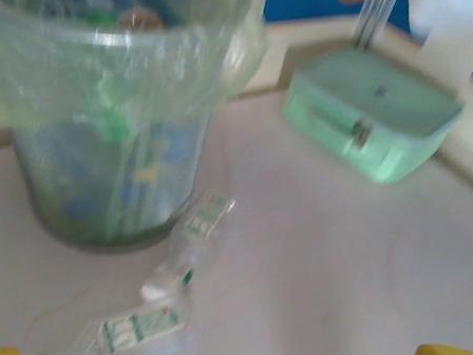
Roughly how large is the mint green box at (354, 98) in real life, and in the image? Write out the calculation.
Real size ~ 26.6 cm
Opposite edges: (302, 65), (434, 151)
Size in the image = sqrt((434 - 302)**2 + (151 - 65)**2) = 158 px
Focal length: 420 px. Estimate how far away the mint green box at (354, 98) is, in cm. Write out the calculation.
Distance = focal length * real size / size in the image = 420 * 26.6 / 158 = 70.7 cm
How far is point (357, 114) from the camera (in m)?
0.648
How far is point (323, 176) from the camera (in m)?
0.671
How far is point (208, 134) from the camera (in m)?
0.705
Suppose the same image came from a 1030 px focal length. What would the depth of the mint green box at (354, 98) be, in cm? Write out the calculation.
Distance = focal length * real size / size in the image = 1030 * 26.6 / 158 = 173.4 cm
